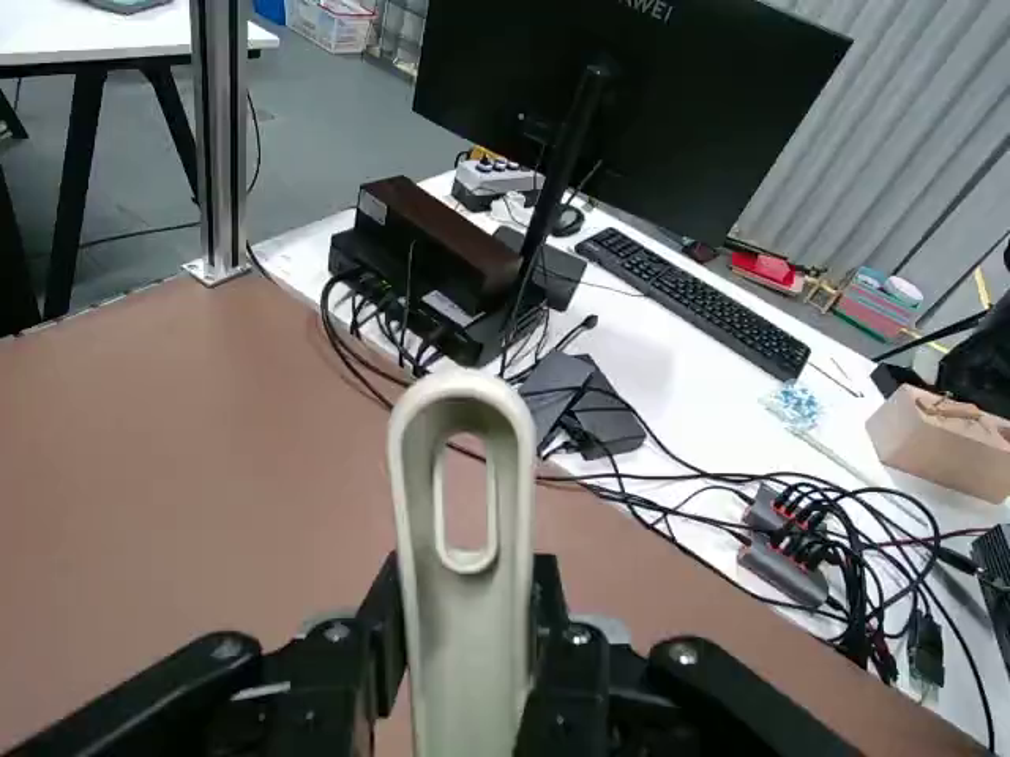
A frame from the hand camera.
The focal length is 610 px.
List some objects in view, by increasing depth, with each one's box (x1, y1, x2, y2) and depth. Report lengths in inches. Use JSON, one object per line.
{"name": "black power adapter", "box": [907, 609, 945, 688], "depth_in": 26.1}
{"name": "black computer monitor", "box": [413, 0, 851, 246], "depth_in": 31.6}
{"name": "cardboard box", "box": [866, 385, 1010, 505], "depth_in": 34.4}
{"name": "clear plastic bag", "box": [762, 380, 824, 434], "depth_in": 37.1}
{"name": "black keyboard", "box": [574, 229, 810, 380], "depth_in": 41.7}
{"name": "black computer mouse", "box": [552, 207, 585, 238], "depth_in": 46.0}

